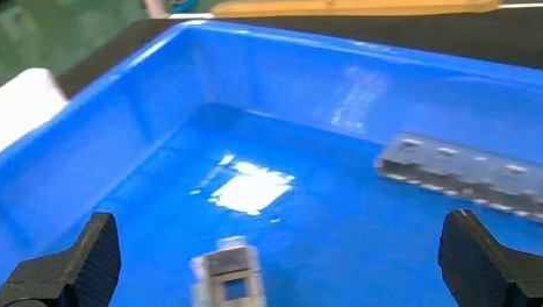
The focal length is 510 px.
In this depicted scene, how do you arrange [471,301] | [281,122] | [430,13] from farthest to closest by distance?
[430,13]
[281,122]
[471,301]

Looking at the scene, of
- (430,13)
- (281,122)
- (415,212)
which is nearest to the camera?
(415,212)

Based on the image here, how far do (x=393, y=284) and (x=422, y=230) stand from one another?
4.4 cm

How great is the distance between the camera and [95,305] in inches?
5.07

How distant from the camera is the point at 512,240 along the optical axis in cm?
29.4

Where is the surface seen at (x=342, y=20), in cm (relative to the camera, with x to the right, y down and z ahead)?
(8.3, -15.6, 62.0)

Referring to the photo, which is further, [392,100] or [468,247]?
[392,100]

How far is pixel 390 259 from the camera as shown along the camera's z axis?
0.963 feet

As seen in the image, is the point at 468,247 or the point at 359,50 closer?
the point at 468,247

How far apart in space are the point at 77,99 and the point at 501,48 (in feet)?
1.219

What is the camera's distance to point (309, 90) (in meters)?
0.385

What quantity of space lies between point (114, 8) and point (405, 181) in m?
4.894

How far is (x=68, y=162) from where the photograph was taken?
0.341 metres

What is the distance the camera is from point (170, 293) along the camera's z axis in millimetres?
293

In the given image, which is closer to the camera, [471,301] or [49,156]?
[471,301]

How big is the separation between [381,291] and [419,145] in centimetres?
11.2

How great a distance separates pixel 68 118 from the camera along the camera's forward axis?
1.106 feet

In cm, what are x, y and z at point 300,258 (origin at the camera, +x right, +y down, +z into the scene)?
(1.7, 6.4, 30.1)

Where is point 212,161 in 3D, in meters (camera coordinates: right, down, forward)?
(-0.045, 0.006, 0.385)

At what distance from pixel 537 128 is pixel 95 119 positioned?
0.285m

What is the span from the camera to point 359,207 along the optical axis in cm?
32.8

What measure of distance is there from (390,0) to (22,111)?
423 millimetres

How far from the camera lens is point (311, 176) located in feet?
1.173
